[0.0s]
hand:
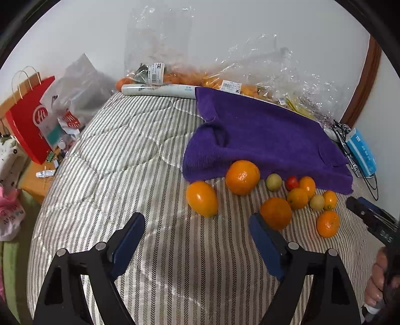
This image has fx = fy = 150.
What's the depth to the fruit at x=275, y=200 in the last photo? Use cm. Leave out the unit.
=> 16.1
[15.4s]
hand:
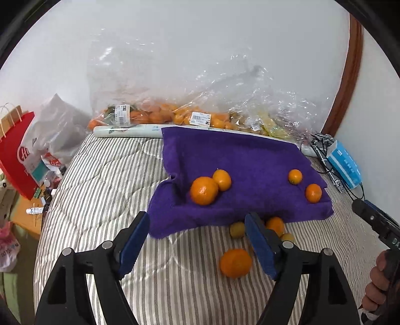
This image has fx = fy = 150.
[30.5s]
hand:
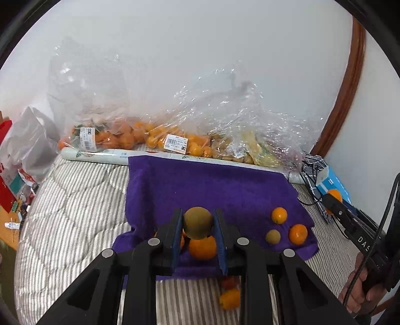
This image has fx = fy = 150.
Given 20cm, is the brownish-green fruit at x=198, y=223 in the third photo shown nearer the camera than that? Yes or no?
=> Yes.
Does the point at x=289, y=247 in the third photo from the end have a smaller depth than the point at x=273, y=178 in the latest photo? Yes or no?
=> Yes.
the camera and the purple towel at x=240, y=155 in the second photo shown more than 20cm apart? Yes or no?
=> Yes.
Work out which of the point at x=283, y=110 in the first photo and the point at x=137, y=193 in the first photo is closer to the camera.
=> point at x=137, y=193 in the first photo
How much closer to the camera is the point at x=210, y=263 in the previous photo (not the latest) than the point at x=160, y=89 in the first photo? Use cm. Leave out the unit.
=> 13.8
